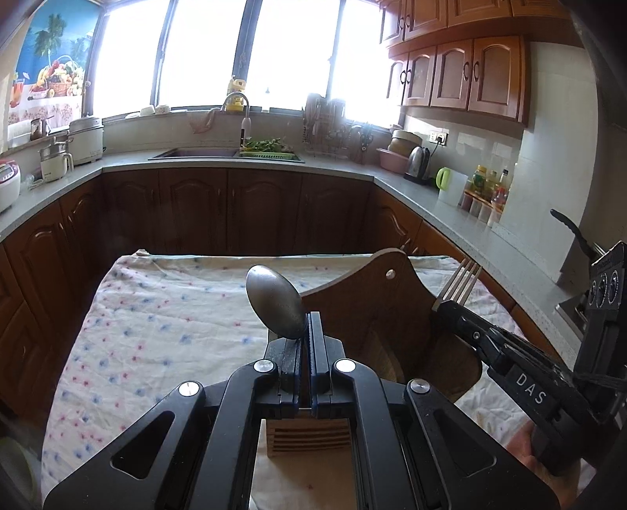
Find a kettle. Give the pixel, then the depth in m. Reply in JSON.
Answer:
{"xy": [417, 161], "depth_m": 1.184}

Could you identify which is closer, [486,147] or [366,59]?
[486,147]

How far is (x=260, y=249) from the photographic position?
1.260m

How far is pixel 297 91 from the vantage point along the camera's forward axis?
145.5 centimetres

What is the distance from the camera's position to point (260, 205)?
1138 mm

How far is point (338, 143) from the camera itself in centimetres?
137.2

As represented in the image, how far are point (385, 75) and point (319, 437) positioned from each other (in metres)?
1.965

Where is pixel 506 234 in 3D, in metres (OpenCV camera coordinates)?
(0.773, -0.087, 0.669)

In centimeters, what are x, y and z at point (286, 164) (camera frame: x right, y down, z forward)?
(-7.0, -42.4, 104.9)

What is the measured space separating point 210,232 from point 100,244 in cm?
63.9

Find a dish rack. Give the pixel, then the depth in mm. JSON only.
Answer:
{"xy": [329, 126], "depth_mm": 1295}

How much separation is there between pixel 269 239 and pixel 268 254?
0.298 feet

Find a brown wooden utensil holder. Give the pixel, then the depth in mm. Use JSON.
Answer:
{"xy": [376, 310], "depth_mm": 153}

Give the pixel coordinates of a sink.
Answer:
(196, 153)

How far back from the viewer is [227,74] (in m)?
1.316

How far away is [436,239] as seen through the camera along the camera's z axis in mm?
697

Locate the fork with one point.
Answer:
(463, 281)

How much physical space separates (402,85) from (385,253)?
1.626 m

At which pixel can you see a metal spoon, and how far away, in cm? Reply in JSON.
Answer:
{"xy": [274, 302], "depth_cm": 9.7}

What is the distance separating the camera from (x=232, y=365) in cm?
24.8

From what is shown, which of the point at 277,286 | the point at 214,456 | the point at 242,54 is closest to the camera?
the point at 214,456

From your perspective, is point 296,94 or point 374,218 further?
point 296,94

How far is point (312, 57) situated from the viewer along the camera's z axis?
1331mm
